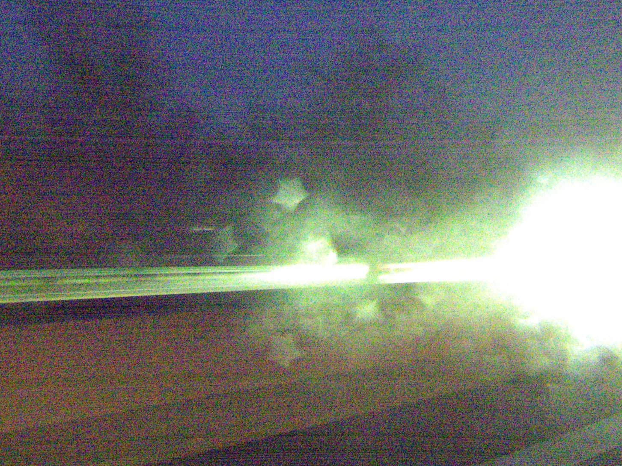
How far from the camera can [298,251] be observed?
35360 mm

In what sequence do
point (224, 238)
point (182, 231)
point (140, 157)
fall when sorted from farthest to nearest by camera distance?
point (182, 231) > point (224, 238) > point (140, 157)

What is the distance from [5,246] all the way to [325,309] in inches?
1049

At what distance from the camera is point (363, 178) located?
3104cm

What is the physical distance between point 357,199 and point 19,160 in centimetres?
2877

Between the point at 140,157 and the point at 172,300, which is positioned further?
the point at 140,157

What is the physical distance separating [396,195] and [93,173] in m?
24.9

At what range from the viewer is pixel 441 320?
4290mm

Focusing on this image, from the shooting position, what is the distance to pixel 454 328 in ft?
14.3

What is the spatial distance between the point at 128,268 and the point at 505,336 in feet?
60.5

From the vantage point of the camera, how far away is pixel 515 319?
4.83 meters

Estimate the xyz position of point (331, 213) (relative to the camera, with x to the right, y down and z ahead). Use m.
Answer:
(1.82, -1.55, 35.24)

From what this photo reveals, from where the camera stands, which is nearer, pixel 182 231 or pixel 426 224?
pixel 182 231

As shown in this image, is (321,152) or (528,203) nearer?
(321,152)

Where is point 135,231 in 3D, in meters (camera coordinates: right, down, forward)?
(-11.42, -0.12, 28.20)

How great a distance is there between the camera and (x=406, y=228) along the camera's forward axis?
39.6 m

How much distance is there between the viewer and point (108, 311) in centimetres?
386

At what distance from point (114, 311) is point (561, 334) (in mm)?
5118

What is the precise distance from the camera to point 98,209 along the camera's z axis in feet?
88.9

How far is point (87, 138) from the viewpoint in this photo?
2669 centimetres

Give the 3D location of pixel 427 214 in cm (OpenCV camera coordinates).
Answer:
(1135, -174, 4048)

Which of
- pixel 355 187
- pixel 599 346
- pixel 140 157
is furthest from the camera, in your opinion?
pixel 355 187

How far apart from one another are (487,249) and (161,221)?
152ft
